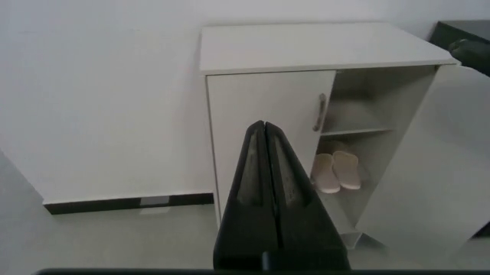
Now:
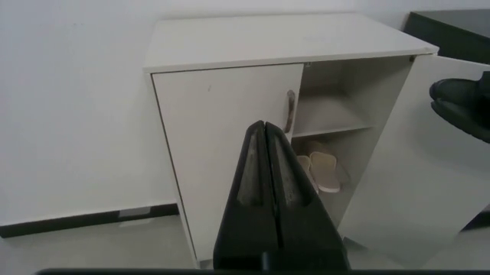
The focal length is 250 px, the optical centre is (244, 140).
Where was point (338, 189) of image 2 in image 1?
[358, 187]
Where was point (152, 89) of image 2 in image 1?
[205, 89]
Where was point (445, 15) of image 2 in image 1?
[472, 25]
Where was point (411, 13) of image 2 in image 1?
[438, 22]
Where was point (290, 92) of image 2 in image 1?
[322, 95]
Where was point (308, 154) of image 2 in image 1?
[331, 153]
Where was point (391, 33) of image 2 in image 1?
[417, 44]
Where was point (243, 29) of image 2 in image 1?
[280, 37]
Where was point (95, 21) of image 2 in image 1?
[150, 27]
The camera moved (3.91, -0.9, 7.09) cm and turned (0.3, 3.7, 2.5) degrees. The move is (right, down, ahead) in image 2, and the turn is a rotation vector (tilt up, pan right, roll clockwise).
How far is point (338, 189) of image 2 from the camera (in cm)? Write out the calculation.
In image 1: (358, 187)
Lens distortion: small
With the camera's turn undone = (358, 187) rotated by (-0.3, -3.7, -2.5) degrees = (341, 183)
Shift in y = 183 − 189 = -6 px, too small to triangulate
Depth by eye ≈ 73.6 cm
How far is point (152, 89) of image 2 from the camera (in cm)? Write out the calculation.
In image 1: (205, 89)
Lens distortion: small
With the camera's turn undone = (205, 89) rotated by (-0.3, -3.7, -2.5) degrees = (186, 92)
Shift in x = 186 − 152 = 34 px
Pixels from centre = 186 − 244 = -58 px
Depth = (focal length × move right − pixels from centre × move ahead) ÷ shift = (250 × 3.91 − (-58) × 7.09) ÷ 34 = (977.5 − (-411.22)) ÷ 34 = 1388.72 ÷ 34 = 40.8 cm
